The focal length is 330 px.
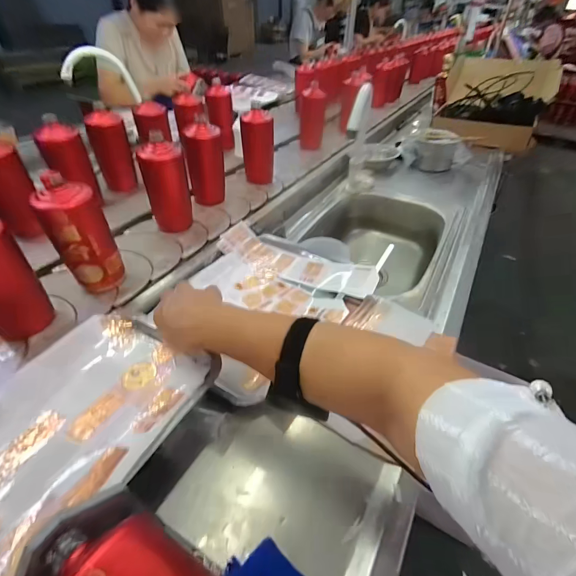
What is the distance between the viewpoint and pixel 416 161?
1.020m

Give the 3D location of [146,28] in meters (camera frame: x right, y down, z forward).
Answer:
(-0.564, -1.045, 1.339)

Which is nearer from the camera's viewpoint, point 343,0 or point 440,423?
point 440,423

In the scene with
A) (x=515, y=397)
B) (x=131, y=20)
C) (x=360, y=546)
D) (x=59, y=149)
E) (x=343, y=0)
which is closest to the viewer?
(x=515, y=397)

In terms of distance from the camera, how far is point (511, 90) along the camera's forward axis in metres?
1.135

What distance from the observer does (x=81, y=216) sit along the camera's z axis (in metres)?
0.505

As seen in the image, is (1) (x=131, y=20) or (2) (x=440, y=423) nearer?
(2) (x=440, y=423)

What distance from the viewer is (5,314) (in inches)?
19.11

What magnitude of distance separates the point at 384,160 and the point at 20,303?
98.4cm

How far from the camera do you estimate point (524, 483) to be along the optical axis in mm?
150

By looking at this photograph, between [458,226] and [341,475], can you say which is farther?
[458,226]

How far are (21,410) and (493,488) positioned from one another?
1.568 ft

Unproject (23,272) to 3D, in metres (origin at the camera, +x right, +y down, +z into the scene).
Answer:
(-0.372, -0.023, 0.484)

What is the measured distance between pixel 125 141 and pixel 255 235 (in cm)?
43.1

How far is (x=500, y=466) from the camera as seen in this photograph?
0.531ft

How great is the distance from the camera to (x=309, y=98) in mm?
1016

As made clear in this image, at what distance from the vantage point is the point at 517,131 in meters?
1.101

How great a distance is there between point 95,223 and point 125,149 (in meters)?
0.410

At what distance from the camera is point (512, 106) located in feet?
3.778

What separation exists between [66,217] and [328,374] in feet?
1.449

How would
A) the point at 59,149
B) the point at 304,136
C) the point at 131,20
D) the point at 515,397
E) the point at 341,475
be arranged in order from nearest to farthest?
the point at 515,397 < the point at 341,475 < the point at 59,149 < the point at 304,136 < the point at 131,20

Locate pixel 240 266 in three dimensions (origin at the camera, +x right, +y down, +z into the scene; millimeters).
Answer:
(-91, -43, 648)

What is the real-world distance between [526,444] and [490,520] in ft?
0.137
